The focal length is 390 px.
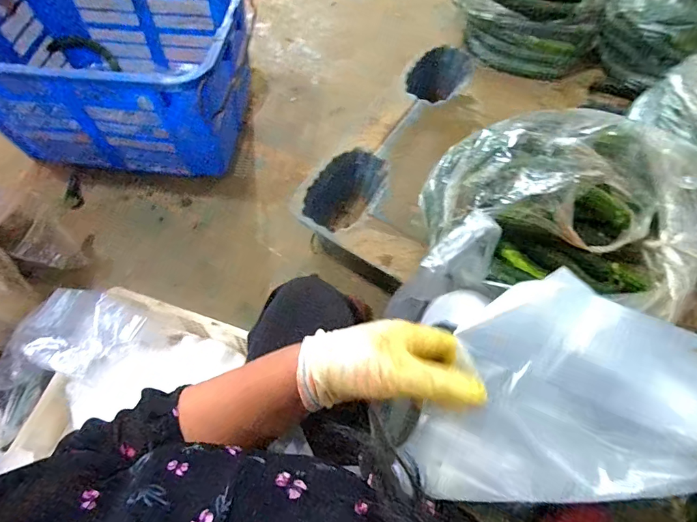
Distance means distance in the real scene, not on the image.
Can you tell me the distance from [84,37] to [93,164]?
1.607ft

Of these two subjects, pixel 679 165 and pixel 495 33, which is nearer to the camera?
pixel 679 165

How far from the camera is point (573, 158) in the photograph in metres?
0.724

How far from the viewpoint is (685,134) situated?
2.682 ft

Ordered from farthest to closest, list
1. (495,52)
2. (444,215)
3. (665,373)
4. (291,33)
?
1. (291,33)
2. (495,52)
3. (444,215)
4. (665,373)

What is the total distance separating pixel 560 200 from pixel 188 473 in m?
0.683

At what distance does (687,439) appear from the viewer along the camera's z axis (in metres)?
0.297

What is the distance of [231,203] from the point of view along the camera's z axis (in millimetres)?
1050

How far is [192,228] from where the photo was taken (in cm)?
101.9

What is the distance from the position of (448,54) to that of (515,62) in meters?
0.184

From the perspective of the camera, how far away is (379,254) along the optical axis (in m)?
0.819

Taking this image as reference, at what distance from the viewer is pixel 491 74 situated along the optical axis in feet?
3.719

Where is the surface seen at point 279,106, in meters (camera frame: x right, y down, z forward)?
(-0.220, -0.490, 1.201)

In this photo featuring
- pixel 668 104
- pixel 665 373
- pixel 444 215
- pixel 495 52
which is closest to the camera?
pixel 665 373

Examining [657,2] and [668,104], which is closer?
[668,104]

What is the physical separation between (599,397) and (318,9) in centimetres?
153.1

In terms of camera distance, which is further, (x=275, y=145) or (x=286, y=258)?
(x=275, y=145)

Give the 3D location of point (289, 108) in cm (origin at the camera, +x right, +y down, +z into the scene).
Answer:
(-18.9, -48.0, 119.6)

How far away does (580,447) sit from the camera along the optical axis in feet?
1.033

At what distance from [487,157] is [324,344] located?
1.848ft

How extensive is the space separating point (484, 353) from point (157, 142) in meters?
0.916

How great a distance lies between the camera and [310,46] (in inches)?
51.29

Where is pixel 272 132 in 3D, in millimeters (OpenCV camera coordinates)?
(-230, -390, 1148)
